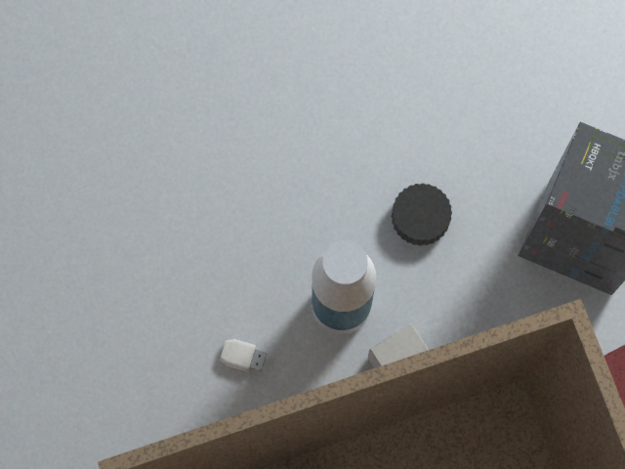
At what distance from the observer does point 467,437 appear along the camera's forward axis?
3.464 ft

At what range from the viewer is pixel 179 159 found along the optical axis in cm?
111.7

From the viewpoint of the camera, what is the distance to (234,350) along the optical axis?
3.504 ft

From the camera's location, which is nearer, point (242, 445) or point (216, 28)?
point (242, 445)

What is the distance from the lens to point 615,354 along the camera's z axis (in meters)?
1.07

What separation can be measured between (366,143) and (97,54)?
0.22 m

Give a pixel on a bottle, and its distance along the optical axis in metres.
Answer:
(343,287), 0.966 metres

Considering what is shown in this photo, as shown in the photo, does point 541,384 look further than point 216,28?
No

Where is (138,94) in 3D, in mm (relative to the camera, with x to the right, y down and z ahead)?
(-136, -110, 1131)

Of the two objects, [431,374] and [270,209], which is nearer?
[431,374]

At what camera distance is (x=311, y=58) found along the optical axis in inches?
44.85

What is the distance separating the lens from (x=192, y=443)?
83.8cm

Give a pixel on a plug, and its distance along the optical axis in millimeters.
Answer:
(242,356), 1067 millimeters

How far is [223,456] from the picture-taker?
92.2cm

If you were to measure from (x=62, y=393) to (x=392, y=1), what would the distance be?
0.40 metres

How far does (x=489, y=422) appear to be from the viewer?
41.68 inches

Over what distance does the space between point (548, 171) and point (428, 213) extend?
103mm

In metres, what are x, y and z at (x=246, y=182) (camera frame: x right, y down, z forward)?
(-0.051, -0.040, 1.112)

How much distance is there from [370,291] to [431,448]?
0.458ft
